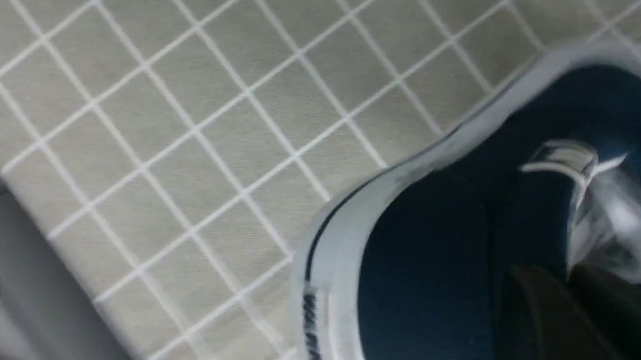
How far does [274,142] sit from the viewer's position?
13.50 inches

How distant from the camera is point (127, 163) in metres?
0.346

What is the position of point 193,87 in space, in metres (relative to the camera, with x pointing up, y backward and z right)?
(0.056, -0.344, -0.076)

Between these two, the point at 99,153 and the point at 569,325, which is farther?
the point at 99,153

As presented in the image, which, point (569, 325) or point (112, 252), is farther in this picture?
point (112, 252)

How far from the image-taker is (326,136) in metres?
0.341

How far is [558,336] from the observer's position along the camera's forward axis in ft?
0.279

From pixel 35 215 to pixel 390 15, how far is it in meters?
0.247

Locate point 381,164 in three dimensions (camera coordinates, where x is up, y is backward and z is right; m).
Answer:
(0.009, -0.340, 0.037)

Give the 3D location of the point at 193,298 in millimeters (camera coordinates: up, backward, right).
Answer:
(-72, -347, -77)

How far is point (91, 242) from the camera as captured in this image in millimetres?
348

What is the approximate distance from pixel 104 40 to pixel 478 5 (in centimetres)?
22.6

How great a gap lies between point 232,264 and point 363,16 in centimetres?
16.9

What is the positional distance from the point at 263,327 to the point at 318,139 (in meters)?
0.119

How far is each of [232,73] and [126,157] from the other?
0.082 metres

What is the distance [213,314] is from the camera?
347 mm

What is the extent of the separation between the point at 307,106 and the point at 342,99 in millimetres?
22

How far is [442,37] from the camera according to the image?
337mm

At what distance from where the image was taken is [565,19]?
0.335 m

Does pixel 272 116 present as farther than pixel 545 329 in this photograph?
Yes

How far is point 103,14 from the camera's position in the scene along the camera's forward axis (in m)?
0.345
